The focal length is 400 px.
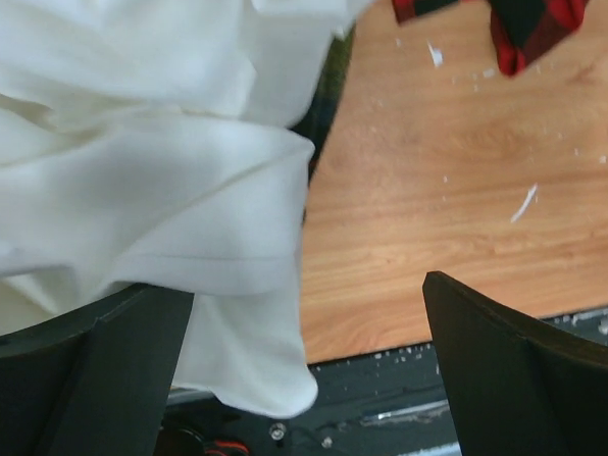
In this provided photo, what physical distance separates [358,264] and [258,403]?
0.536 feet

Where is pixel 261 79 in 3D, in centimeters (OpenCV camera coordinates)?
(-1.2, -4.4, 11.7)

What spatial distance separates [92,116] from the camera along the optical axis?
11.0 cm

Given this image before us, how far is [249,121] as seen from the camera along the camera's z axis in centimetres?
12.2

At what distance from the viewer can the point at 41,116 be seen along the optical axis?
0.361 ft

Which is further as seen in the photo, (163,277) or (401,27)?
(401,27)

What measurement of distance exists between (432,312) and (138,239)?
3.92 inches

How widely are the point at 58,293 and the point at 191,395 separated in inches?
8.81

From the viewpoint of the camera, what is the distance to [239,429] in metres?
0.332

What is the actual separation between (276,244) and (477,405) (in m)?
0.071

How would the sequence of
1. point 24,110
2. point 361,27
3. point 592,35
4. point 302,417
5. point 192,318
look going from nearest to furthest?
point 24,110 < point 192,318 < point 361,27 < point 592,35 < point 302,417

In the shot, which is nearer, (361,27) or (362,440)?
(361,27)

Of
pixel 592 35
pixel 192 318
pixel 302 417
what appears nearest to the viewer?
pixel 192 318

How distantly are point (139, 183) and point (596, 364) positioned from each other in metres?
0.114

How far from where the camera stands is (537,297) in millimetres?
343

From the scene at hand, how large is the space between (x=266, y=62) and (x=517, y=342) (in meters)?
0.095

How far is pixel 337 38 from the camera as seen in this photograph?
0.430ft

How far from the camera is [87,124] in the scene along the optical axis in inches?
4.37

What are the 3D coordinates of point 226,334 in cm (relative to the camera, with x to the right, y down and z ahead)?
(-2.8, 3.9, 14.7)

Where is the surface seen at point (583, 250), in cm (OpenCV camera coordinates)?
(23.9, 1.9, 33.4)

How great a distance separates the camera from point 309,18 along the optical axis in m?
0.103

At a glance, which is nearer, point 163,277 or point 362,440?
point 163,277

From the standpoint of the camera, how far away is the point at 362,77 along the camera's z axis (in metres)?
0.262
